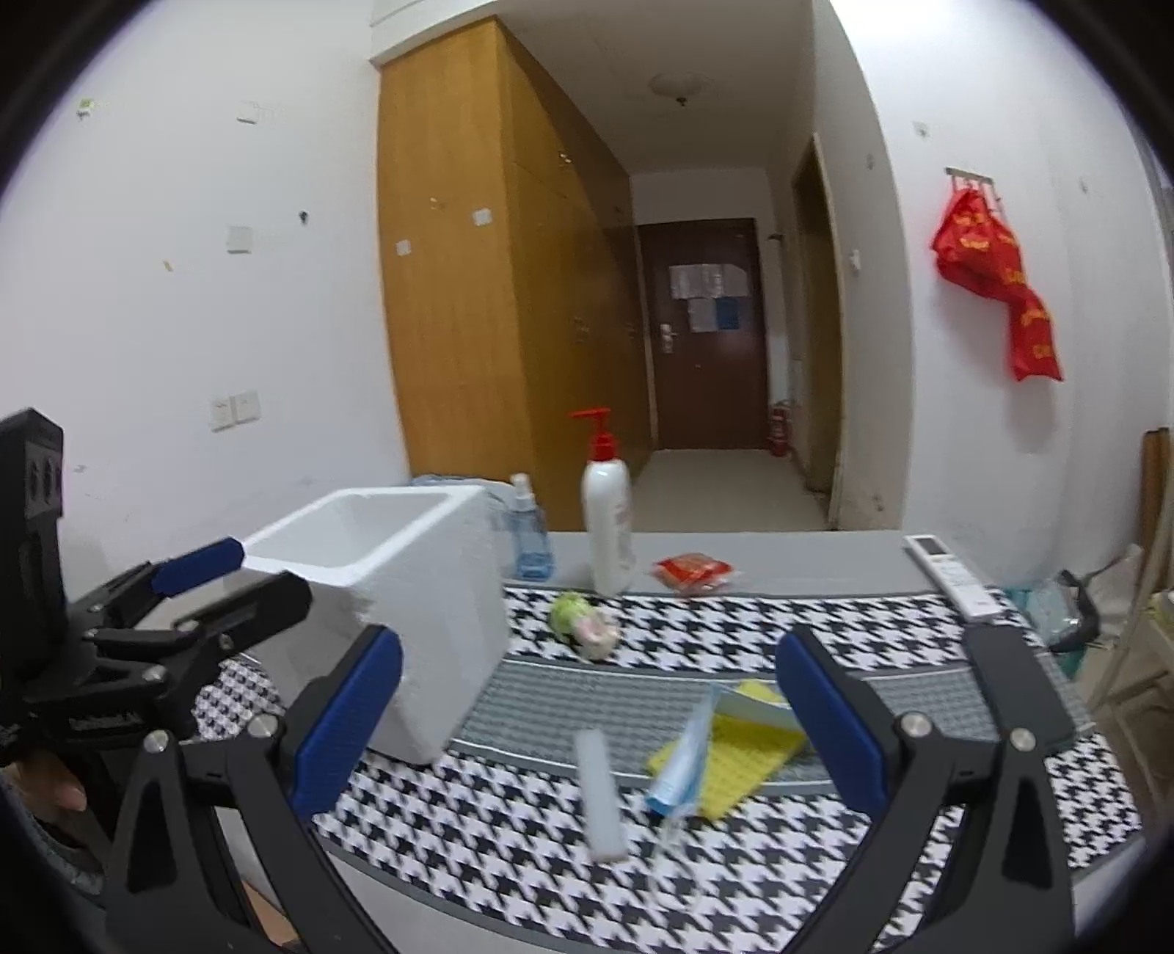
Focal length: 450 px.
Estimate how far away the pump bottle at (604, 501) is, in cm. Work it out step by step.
Actual size: about 5.1 cm
Edge pixels: (581, 504), (630, 498)
Size in the image = sqrt((630 - 581)^2 + (504 - 498)^2) = 49 px
Depth = focal length * actual size / size in the image = 450 * 5.1 / 49 = 46.8 cm
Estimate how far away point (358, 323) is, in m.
1.434
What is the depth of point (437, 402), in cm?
164.0
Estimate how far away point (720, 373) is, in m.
3.663
